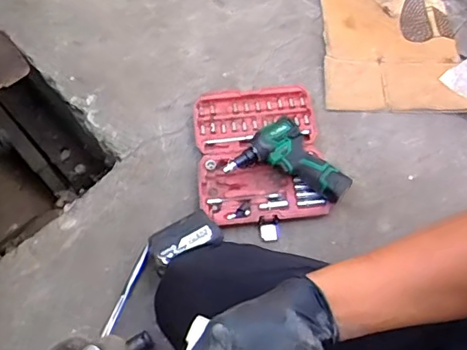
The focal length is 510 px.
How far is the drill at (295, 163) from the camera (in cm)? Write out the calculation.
Opposite edges: (240, 153), (351, 184)
Physical span ≈ 22.2 cm
Span in the image = √((351 - 240)² + (184 - 153)²) = 115 px
Depth = focal length · physical span / span in the image = 510 · 22.2 / 115 = 98.5 cm
